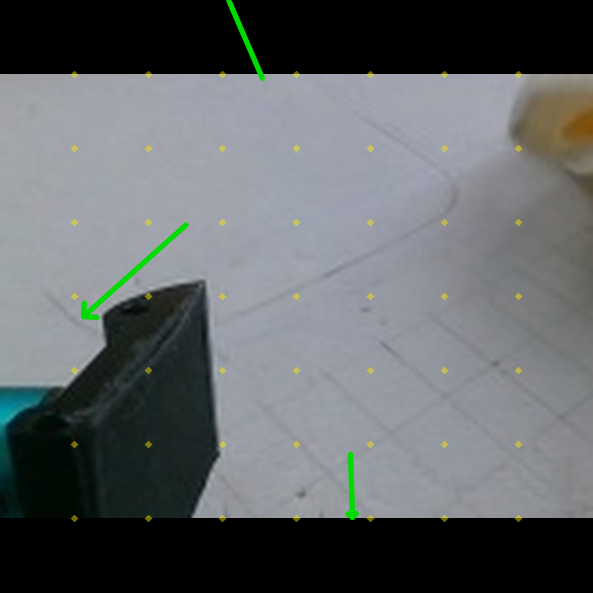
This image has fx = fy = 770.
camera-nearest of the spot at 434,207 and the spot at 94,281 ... the spot at 94,281
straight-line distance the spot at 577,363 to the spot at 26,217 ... 6.8in
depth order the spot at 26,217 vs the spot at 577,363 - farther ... the spot at 26,217
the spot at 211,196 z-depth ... 10.4in
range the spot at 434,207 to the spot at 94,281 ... 4.6in
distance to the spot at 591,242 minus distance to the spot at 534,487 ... 3.1in
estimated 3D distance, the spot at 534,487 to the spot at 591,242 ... 4.4in
